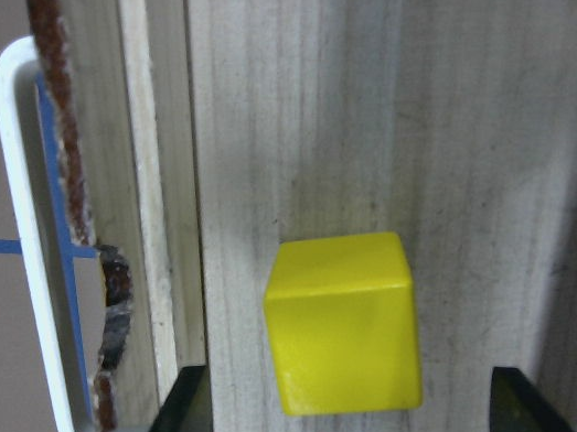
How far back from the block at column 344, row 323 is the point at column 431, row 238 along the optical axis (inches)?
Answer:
1.8 inches
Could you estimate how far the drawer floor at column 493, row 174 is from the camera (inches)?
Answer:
8.0 inches
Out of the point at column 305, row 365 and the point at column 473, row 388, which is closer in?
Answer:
The point at column 305, row 365
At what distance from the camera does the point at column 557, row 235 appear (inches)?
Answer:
8.3 inches
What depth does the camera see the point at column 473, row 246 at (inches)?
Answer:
8.4 inches
